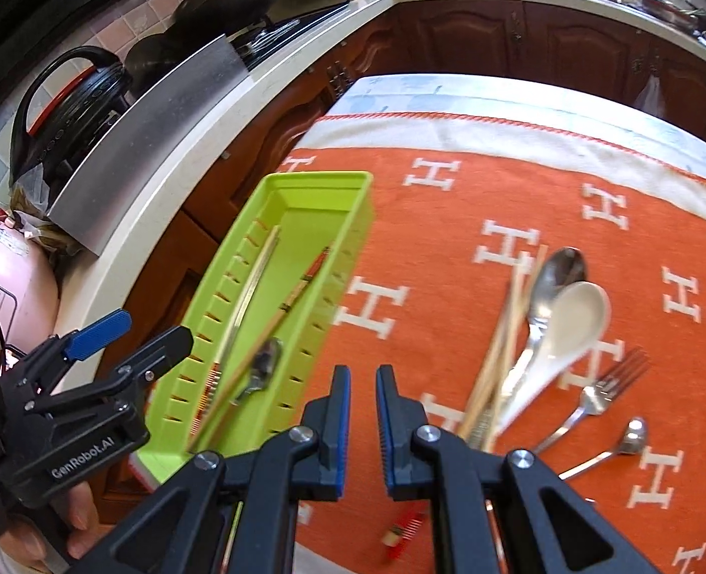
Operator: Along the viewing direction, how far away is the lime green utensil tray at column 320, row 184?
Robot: The lime green utensil tray at column 320, row 184 sits about 27.3 centimetres away.
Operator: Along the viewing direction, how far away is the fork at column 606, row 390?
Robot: The fork at column 606, row 390 sits about 14.4 centimetres away.
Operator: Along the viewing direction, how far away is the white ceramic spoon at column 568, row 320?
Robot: The white ceramic spoon at column 568, row 320 sits about 16.5 centimetres away.
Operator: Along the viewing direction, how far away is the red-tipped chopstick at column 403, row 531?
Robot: The red-tipped chopstick at column 403, row 531 sits about 14.1 centimetres away.
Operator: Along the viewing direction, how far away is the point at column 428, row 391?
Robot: The point at column 428, row 391 sits about 19.2 centimetres away.
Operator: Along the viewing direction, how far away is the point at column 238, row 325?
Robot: The point at column 238, row 325 sits about 26.4 centimetres away.
